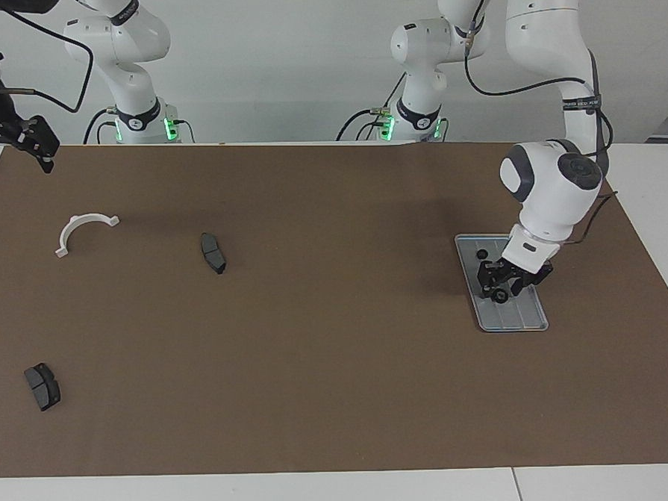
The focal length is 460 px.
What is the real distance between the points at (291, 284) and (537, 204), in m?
0.494
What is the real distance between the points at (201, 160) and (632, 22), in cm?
167.9
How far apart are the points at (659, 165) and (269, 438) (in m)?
1.252
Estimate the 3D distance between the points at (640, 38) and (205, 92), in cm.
168.9
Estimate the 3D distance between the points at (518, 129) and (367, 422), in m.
1.747
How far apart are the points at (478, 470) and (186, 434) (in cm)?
50.9
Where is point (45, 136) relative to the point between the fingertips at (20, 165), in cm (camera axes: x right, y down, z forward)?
7.5, -3.2, -6.7
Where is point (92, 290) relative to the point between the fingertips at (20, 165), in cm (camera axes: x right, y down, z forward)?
0.7, 23.0, 25.5
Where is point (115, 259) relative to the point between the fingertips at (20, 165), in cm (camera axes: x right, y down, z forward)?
3.7, 16.6, 30.3
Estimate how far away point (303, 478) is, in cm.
77.5
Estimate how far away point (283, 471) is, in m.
0.783
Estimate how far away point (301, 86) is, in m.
1.852
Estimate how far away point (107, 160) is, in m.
1.209
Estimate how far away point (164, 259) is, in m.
1.027
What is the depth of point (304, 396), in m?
0.857
